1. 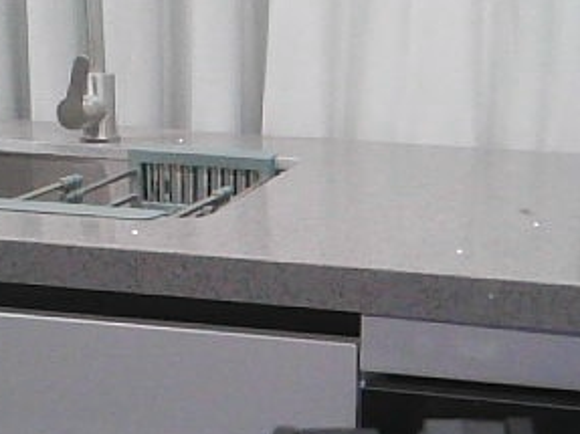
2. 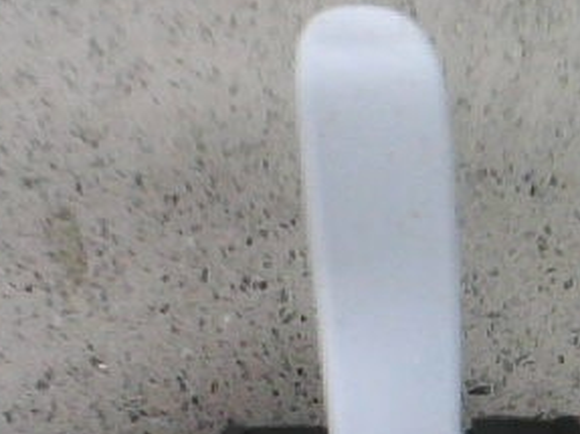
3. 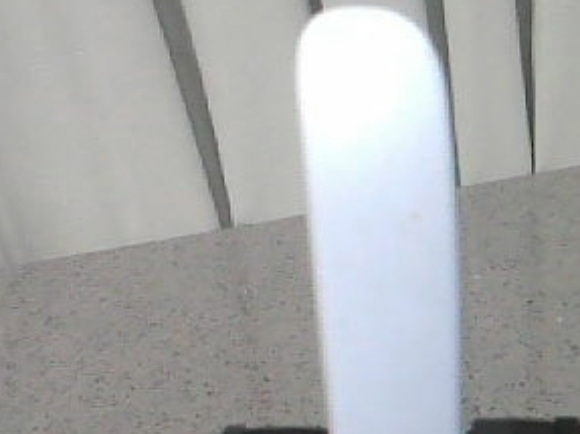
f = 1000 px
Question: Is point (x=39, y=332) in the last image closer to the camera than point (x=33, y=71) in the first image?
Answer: yes

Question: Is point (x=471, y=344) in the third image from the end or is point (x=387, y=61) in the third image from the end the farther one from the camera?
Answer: point (x=387, y=61) in the third image from the end

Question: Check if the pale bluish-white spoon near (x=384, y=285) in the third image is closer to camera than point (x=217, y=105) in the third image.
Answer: yes

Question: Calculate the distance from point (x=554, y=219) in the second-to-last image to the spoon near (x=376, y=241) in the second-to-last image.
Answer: 18.2 centimetres

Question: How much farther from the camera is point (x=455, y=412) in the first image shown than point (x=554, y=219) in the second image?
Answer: 51.3 centimetres

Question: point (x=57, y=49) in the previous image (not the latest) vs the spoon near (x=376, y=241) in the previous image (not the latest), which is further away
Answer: point (x=57, y=49) in the previous image (not the latest)

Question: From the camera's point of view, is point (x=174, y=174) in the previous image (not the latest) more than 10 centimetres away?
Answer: yes

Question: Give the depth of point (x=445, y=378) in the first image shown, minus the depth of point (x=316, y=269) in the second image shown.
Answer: 70.7 centimetres

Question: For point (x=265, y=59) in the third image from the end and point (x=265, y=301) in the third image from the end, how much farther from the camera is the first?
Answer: 64.0 centimetres

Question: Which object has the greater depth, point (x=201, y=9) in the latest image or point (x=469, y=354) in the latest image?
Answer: point (x=201, y=9) in the latest image

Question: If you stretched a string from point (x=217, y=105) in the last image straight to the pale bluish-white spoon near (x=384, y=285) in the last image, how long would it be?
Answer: 63.5 centimetres

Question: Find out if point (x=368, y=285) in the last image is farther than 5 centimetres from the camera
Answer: yes

